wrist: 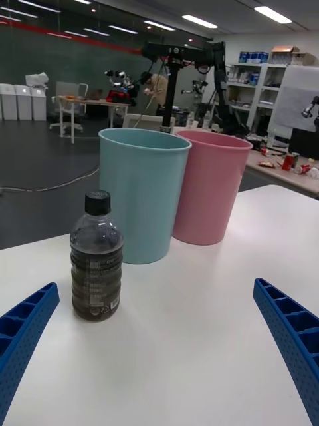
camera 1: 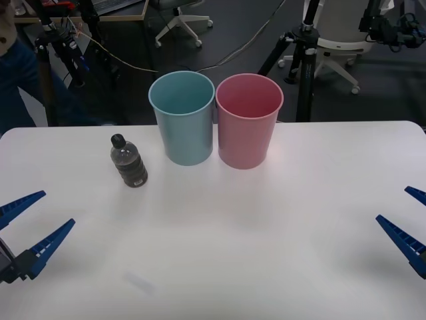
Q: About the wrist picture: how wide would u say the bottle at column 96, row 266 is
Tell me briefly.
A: Probably around 65 mm.
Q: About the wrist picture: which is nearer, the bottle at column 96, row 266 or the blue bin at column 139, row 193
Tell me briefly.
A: Closer: the bottle
